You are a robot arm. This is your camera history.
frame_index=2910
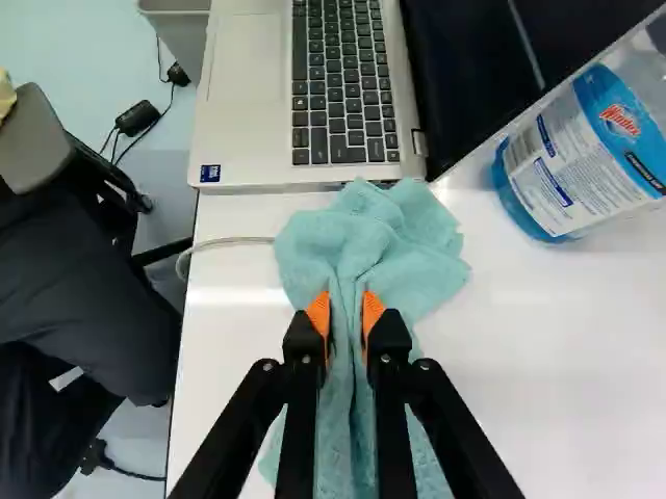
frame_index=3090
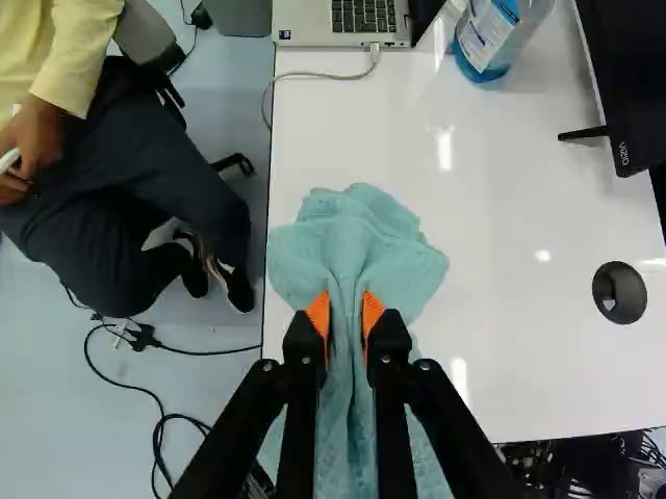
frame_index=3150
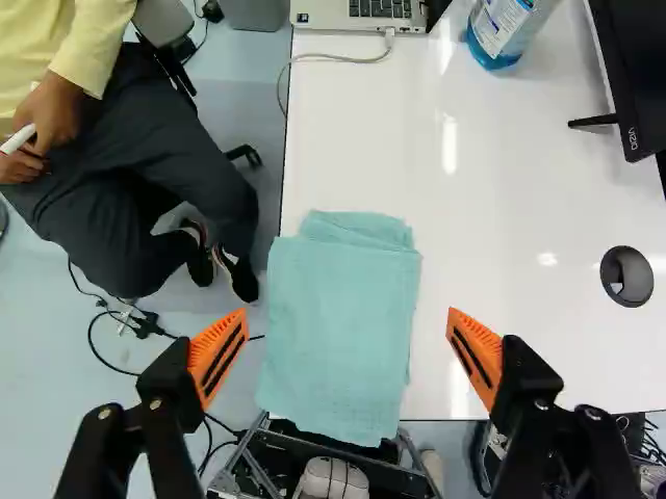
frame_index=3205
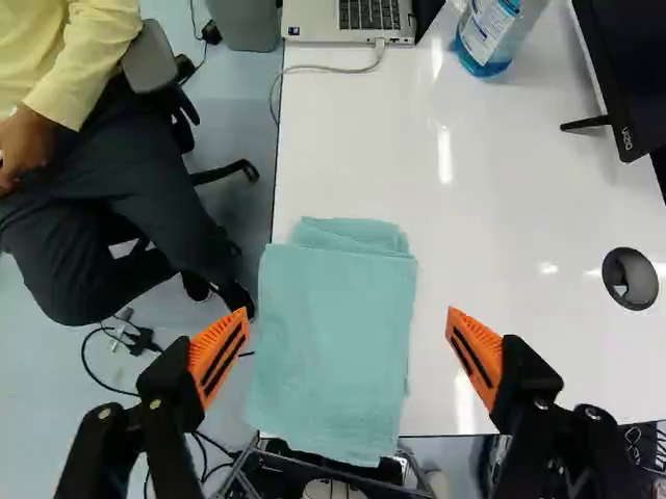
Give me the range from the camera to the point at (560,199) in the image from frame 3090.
roughly 0.367m

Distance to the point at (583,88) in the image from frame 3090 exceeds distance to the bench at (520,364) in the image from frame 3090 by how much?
roughly 0.076m

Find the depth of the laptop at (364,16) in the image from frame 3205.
roughly 0.411m

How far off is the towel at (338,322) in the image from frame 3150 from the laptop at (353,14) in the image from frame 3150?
roughly 0.486m

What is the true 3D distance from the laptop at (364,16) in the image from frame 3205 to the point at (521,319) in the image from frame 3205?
roughly 0.535m

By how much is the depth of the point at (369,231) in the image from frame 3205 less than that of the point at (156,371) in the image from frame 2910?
0.071m

